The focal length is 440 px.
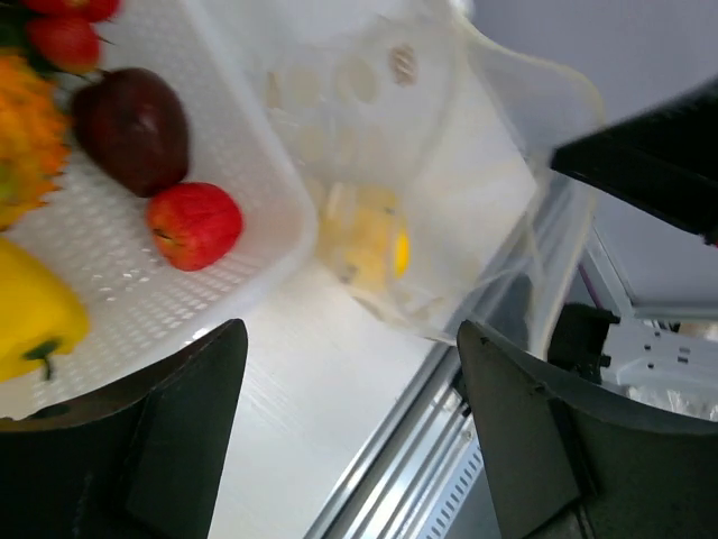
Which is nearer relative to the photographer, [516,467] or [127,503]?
[127,503]

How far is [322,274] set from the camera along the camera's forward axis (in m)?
0.449

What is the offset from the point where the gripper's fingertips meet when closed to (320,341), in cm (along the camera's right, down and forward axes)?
(-3.9, 5.0, 29.6)

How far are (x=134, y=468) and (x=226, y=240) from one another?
0.272 meters

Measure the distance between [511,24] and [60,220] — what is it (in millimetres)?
593

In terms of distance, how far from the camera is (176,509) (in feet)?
0.299

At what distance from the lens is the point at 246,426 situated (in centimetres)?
39.8

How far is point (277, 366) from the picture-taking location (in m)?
0.418

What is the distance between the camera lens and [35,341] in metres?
0.262

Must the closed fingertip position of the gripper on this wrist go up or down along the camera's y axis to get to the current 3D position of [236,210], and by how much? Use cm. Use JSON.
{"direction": "up", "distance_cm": 6.8}

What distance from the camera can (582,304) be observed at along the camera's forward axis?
48.8cm

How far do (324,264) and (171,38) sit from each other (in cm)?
23.2

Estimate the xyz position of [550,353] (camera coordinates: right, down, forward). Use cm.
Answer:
(21.0, 8.8, 48.2)

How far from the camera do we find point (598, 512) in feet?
0.219

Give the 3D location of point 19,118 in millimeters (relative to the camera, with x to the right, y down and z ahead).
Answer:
(-185, -84, 235)

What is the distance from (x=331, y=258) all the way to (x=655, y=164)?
28.3cm

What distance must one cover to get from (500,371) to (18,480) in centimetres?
9.3

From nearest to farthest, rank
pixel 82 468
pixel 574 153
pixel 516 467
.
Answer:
pixel 82 468 < pixel 516 467 < pixel 574 153

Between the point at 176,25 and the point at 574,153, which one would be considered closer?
the point at 574,153

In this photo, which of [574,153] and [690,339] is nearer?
[574,153]

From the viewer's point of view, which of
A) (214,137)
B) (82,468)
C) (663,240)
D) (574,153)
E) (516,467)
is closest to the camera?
(82,468)

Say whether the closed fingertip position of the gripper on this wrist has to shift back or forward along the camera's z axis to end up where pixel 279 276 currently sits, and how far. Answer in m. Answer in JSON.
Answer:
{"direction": "forward", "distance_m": 0.164}

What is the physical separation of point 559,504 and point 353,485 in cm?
42.6

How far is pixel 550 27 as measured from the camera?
57.0 centimetres

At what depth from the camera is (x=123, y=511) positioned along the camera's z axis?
0.071 metres

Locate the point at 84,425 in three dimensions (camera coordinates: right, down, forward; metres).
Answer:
(-0.040, 0.022, 0.062)

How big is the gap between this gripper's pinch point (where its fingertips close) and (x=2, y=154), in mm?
217
